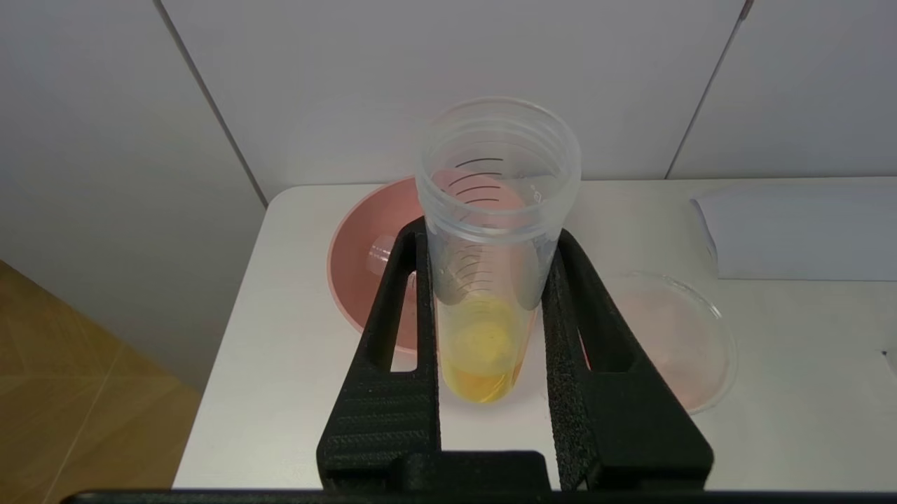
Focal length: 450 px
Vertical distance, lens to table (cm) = 32.4
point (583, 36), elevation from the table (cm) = 14.2
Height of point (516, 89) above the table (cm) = 10.1
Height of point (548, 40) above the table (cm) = 14.1
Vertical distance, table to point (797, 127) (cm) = 5.4
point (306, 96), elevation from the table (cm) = 10.4
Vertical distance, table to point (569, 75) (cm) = 11.1
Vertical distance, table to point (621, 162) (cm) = 1.7
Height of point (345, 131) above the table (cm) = 6.7
